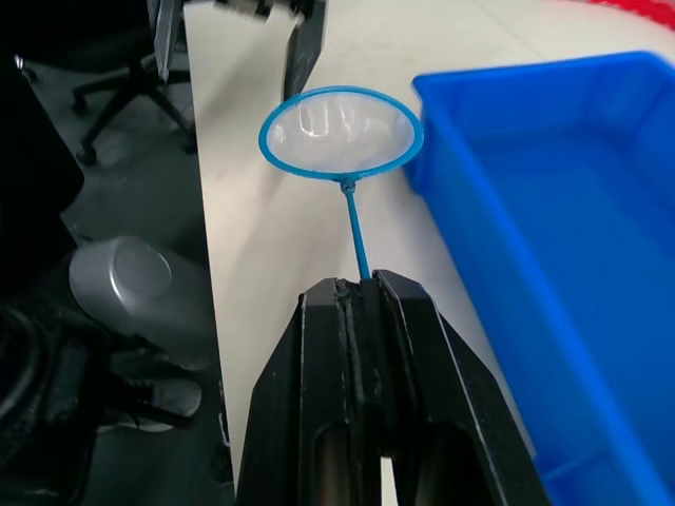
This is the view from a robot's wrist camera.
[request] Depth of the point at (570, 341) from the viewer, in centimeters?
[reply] 16.3 centimeters.
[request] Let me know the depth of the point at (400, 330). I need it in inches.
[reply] 2.6 inches.
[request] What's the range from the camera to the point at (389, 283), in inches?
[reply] 3.2 inches.
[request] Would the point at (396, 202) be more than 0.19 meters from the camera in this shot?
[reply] Yes.
